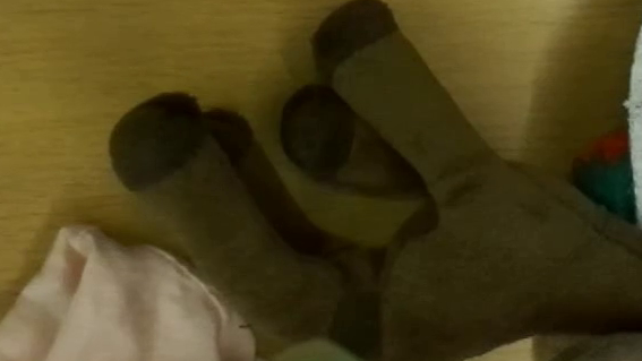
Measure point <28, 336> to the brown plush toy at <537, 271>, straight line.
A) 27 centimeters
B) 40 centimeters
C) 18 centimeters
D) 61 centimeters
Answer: C)
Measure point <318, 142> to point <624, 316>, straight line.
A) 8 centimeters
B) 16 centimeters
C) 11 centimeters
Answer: C)
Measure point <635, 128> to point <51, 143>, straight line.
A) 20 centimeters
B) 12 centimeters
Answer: A)
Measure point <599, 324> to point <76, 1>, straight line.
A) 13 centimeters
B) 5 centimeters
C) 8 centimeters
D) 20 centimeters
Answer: D)
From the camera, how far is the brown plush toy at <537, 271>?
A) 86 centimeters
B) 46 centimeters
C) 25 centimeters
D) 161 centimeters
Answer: C)
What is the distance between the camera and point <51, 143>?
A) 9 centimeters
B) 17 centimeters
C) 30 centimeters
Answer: C)
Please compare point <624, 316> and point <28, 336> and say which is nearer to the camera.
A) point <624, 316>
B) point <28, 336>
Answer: A)
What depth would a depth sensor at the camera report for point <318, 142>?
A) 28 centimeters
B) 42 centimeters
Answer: A)
